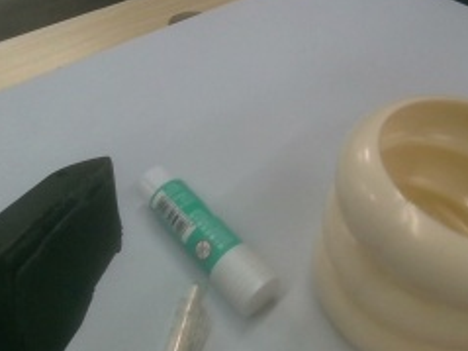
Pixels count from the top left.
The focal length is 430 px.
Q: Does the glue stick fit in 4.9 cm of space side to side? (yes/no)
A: Yes
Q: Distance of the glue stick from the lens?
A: The glue stick sits about 20.5 cm away.
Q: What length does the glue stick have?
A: Maybe 9.7 cm.
